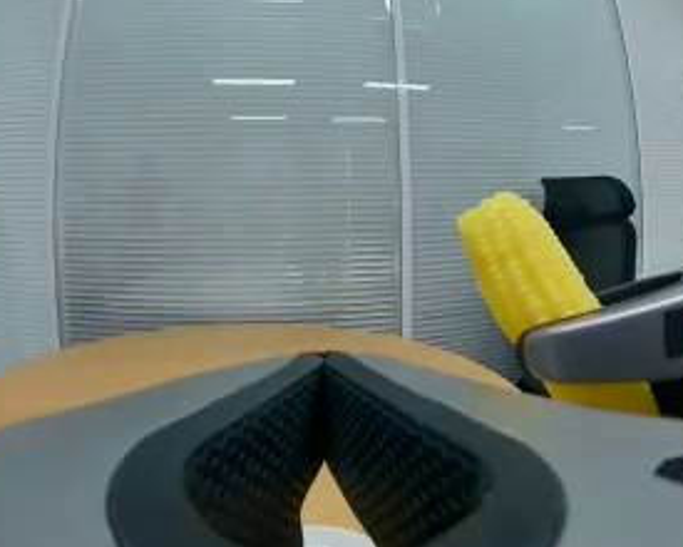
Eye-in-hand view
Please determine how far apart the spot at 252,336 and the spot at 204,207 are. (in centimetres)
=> ~39.1 cm
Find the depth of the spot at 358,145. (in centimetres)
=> ~107.9 cm
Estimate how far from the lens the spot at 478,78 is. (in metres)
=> ~1.106 m
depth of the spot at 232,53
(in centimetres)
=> ~95.5 cm
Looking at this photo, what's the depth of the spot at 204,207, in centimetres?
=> ~103.5 cm
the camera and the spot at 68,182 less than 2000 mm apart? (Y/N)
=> Y
